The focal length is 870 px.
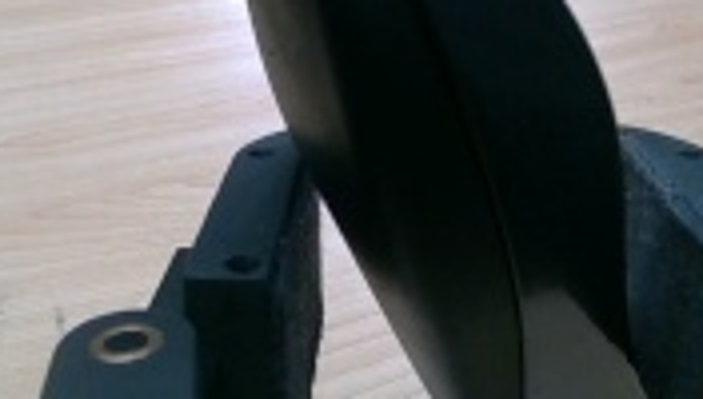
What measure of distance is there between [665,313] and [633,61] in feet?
1.471

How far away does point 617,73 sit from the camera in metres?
0.491

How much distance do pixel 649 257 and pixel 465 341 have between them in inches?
0.86

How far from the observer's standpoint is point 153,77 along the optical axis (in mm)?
451

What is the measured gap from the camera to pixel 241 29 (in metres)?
0.495

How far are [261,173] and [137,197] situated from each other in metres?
0.291

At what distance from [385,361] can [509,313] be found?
0.784 feet

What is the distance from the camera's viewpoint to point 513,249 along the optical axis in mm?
78

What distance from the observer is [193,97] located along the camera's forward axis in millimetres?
438

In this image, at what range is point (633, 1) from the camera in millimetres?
571

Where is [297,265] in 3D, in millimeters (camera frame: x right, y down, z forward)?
(-5, 7, 89)

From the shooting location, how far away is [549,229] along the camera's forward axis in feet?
0.255

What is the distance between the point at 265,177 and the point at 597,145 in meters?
0.037

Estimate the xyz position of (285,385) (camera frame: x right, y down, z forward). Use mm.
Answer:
(-6, 17, 80)

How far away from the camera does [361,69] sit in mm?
75

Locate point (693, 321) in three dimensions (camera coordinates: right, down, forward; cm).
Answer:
(3.2, 1.1, 8.1)

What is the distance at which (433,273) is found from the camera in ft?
0.268
